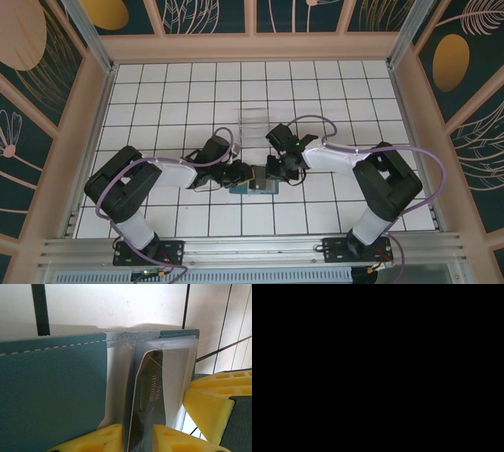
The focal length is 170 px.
Distance from the fingertips to the dark blackish credit card @ (149, 390): 0.9 inches.
